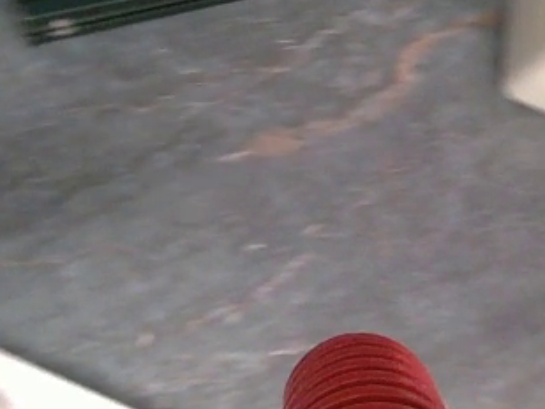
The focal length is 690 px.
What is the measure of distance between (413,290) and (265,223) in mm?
69

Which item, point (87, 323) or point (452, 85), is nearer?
point (87, 323)

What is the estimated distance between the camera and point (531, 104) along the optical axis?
0.331 m

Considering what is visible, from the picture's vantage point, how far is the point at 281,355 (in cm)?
26.8

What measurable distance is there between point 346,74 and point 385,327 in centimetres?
11.3

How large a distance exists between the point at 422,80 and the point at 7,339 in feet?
0.666

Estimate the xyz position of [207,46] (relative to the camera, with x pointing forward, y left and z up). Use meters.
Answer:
(0.300, 0.025, 0.063)

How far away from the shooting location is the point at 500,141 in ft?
1.071

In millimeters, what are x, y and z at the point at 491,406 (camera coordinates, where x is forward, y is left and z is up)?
(283, -93, -87)

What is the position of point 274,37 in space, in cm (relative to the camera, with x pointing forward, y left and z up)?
(31.0, -0.2, 7.0)

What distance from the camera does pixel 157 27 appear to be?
0.974 feet

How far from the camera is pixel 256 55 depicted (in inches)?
12.00

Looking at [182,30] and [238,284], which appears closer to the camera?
[238,284]

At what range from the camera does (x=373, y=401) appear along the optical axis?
0.320 feet

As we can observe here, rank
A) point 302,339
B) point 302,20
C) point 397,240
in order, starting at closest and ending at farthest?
1. point 302,339
2. point 397,240
3. point 302,20

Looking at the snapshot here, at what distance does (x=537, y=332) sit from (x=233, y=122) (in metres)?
0.162

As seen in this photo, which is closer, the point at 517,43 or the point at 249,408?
the point at 249,408

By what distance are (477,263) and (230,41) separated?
0.467 ft

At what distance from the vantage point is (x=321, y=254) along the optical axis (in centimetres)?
28.5

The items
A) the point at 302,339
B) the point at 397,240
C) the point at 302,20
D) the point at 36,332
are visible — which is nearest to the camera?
the point at 36,332

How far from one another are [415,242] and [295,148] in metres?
0.065

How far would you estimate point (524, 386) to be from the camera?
290 mm

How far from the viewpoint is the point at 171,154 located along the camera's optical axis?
28.2 centimetres
